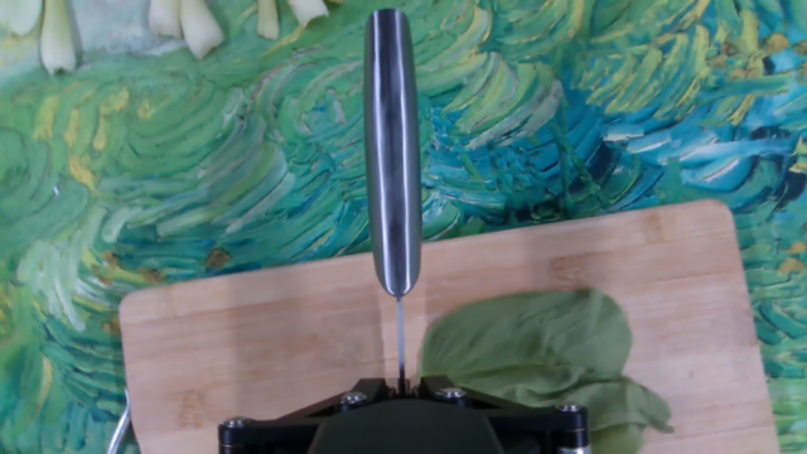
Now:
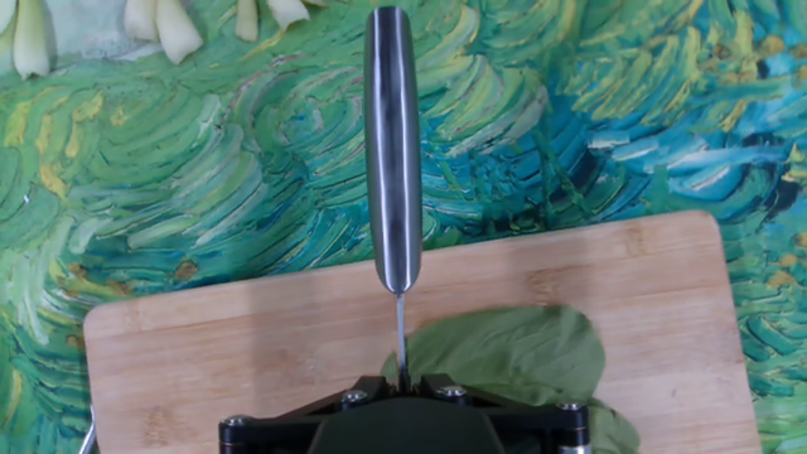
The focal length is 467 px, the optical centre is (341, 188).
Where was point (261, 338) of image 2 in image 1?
[292, 323]
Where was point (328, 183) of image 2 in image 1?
[354, 175]
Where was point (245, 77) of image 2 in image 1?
[270, 72]
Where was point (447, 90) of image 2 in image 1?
[463, 86]
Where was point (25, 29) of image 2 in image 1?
[52, 26]
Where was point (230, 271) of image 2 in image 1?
[261, 259]
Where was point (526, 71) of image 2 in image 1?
[540, 66]
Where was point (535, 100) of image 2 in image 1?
[550, 94]
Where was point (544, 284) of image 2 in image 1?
[563, 269]
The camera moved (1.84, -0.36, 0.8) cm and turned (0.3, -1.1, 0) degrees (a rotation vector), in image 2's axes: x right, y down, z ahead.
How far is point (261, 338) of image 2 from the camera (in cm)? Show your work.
Same point in image 1: (292, 323)
Lens distortion: small
Without the rotation = (292, 323) rotated by (-0.3, 1.1, 0) degrees = (301, 325)
Parallax in x = 301 - 261 = 40 px
Pixels from centre = 301 - 341 = -40 px
Depth = (focal length * move right - pixels from centre * move ahead) / parallax = (467 * 1.84 - (-40) * 0.8) / 40 = (859.28 - (-32)) / 40 = 891.28 / 40 = 22.3 cm
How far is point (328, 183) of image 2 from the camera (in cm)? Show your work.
Same point in image 1: (354, 175)
Lens distortion: small
Without the rotation = (354, 175) rotated by (-0.3, 1.1, 0) degrees = (363, 177)
Parallax in x = 363 - 328 = 35 px
Pixels from centre = 363 - 341 = 22 px
Depth = (focal length * move right - pixels from centre * move ahead) / parallax = (467 * 1.84 - 22 * 0.8) / 35 = (859.28 - 17.6) / 35 = 841.68 / 35 = 24.0 cm
